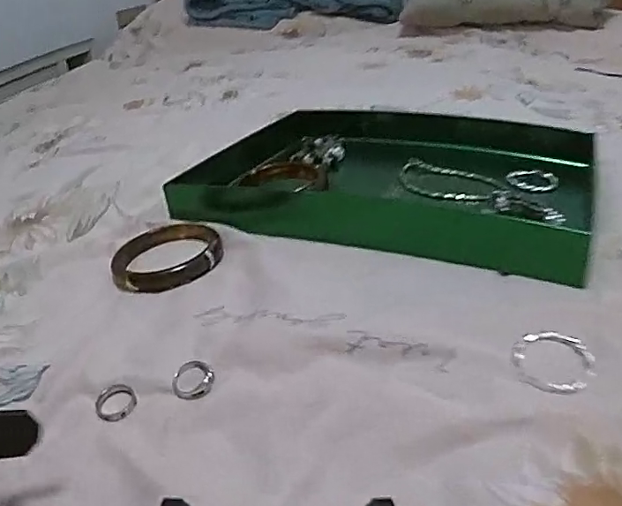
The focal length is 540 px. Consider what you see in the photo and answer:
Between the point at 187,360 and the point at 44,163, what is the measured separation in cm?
52.7

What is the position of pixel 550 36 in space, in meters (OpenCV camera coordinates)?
(0.566, -0.542, 1.139)

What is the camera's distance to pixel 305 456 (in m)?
0.196

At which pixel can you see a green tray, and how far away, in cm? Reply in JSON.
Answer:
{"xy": [374, 234], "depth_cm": 32.9}

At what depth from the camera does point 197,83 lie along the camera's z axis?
990 mm

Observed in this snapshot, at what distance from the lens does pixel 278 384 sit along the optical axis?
23.4 centimetres

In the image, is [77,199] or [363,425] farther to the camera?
[77,199]

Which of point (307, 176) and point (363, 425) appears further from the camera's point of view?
point (307, 176)

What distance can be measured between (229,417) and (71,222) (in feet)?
0.970

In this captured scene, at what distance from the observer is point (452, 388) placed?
0.719 ft

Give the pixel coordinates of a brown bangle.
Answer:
[167,258]

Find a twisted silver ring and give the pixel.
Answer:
[552, 362]

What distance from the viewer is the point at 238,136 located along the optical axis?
23.41 inches

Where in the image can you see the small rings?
[202,381]

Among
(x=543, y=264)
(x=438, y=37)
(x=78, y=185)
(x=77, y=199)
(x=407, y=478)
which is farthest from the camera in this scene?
(x=438, y=37)

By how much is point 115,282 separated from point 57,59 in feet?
7.273

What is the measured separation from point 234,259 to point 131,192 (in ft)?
0.615

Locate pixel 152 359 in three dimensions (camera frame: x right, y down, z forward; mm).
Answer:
(-80, 52, 260)

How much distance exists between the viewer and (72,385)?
9.80 inches

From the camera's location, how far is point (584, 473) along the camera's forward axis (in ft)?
0.550

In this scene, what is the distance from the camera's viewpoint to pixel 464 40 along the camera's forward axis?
3.910 feet
